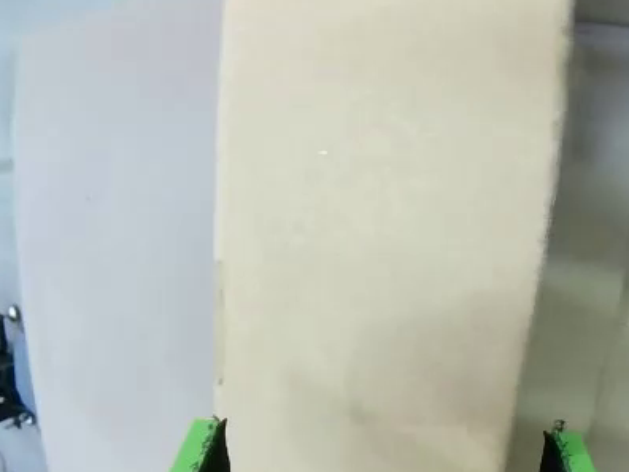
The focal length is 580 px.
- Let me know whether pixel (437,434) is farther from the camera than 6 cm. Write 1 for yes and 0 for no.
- 1
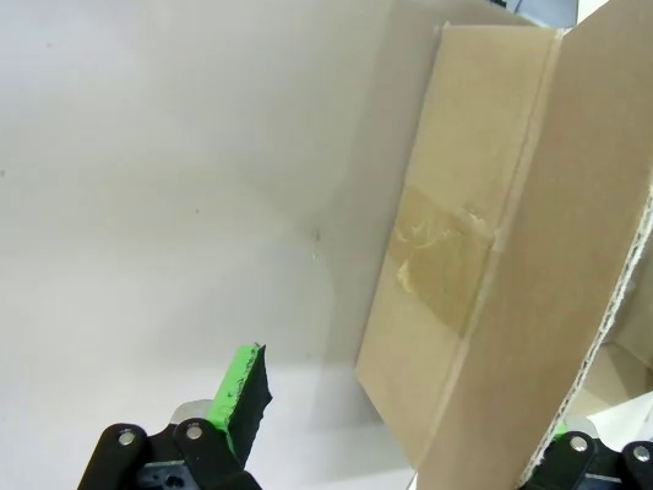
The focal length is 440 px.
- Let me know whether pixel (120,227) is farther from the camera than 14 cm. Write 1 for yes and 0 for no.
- 1
